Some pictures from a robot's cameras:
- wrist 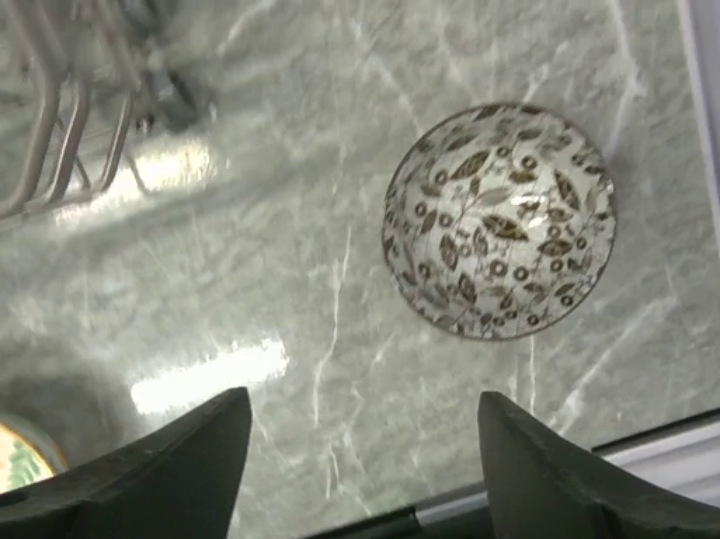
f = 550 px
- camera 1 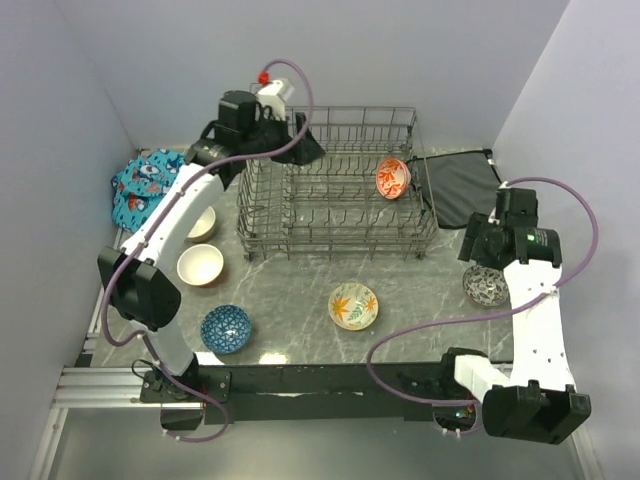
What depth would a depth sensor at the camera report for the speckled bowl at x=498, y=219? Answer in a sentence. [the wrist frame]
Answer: The scene depth at the speckled bowl at x=498, y=219 is 321 mm.
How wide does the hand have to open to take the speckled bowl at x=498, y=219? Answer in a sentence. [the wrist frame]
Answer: In reality, the speckled bowl at x=498, y=219 is 116 mm wide.
